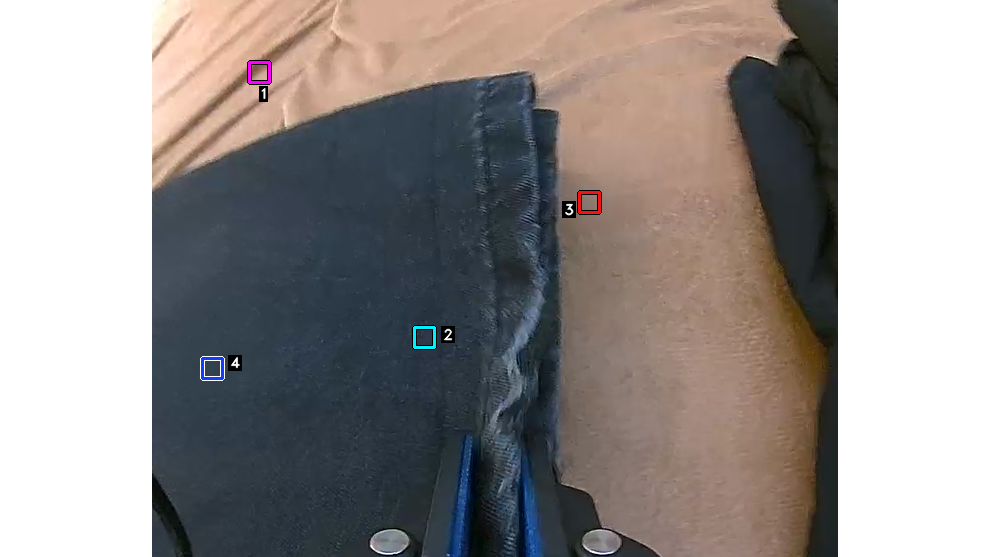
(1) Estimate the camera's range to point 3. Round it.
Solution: roughly 8in
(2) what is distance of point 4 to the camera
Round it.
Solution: roughly 7in
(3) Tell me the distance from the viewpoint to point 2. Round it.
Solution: roughly 6in
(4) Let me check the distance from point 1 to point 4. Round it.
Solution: roughly 11in
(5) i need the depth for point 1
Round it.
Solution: roughly 14in
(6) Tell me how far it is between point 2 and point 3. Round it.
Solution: roughly 4in
